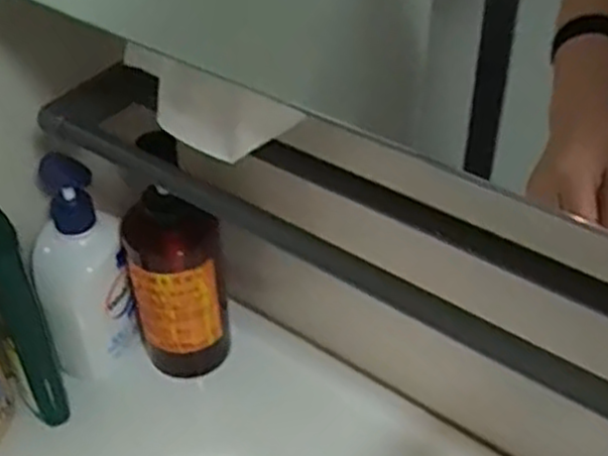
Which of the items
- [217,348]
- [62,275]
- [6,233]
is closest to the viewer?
[6,233]

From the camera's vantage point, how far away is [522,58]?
0.997m

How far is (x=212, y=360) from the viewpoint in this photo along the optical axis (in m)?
0.660

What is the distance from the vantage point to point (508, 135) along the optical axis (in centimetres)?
105.8

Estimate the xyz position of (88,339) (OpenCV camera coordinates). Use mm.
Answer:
(-171, 89, 622)

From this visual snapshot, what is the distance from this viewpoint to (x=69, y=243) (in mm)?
578

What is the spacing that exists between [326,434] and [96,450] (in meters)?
0.178

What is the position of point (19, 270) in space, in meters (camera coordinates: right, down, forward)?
(-0.201, 0.030, 0.551)

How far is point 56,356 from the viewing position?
614 mm

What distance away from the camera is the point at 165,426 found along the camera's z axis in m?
0.621

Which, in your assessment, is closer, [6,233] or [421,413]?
[6,233]

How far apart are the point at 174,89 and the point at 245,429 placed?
1.004 ft

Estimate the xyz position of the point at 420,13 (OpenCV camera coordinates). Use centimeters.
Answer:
(14.7, -27.0, 99.6)

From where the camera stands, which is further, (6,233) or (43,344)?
(43,344)

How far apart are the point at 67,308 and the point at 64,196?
93 mm

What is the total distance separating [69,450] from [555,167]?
1.426ft

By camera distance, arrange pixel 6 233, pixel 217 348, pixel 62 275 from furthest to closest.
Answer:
pixel 217 348, pixel 62 275, pixel 6 233

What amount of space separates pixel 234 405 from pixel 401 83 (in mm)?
542

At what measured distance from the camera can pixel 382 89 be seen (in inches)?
39.59

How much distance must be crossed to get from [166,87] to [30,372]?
0.284 m

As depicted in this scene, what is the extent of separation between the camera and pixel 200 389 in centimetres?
64.8

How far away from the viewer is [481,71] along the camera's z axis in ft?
3.422
